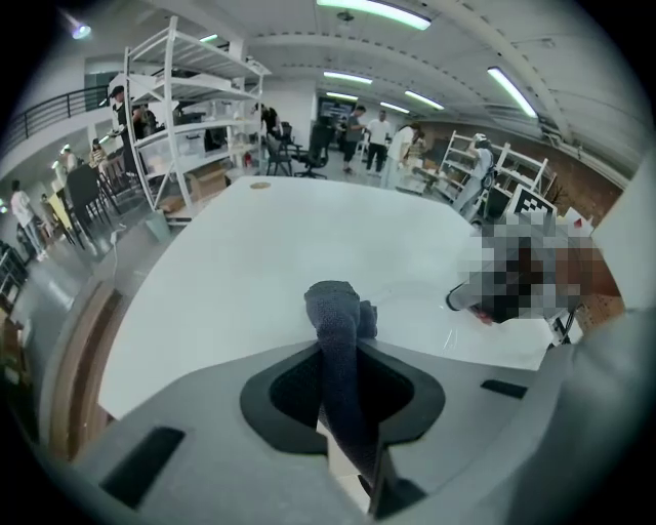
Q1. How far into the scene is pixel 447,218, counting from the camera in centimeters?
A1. 44.1cm

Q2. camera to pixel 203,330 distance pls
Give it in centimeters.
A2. 12.7cm

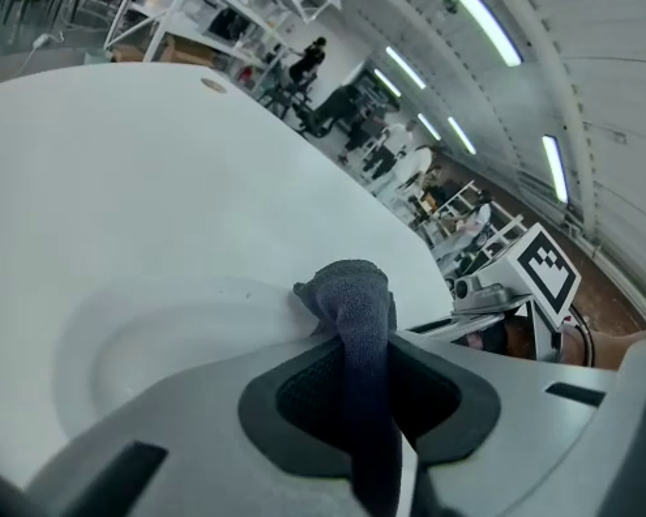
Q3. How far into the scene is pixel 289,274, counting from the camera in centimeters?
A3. 17.9cm

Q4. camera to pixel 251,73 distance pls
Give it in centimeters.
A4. 228.6cm

